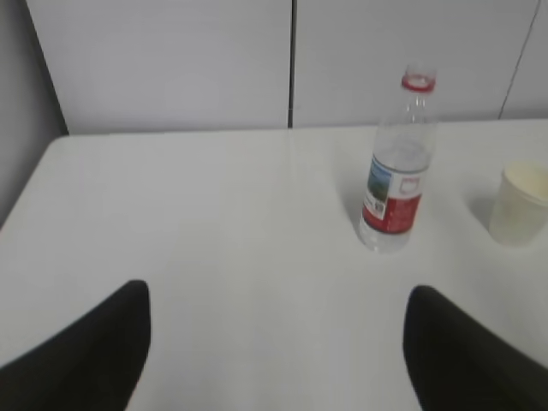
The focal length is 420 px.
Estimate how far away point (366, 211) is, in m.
0.496
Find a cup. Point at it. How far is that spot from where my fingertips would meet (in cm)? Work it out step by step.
Where the fingertips would meet: pixel (281, 302), depth ≈ 12.0 cm
Cup: pixel (519, 205), depth ≈ 48.7 cm
Ahead = object depth - fingertip depth = 48.7 - 12.0 = 36.7 cm
Right of the fingertips ≈ 27.9 cm
Down from the fingertips ≈ -1.6 cm
Distance = √(ahead² + right² + down²) = √(36.7² + 27.9² + (-1.6)²) = 46.1 cm
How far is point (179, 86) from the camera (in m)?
0.701
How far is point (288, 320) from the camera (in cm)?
43.2
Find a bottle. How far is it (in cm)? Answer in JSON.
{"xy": [396, 168], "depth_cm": 44.2}
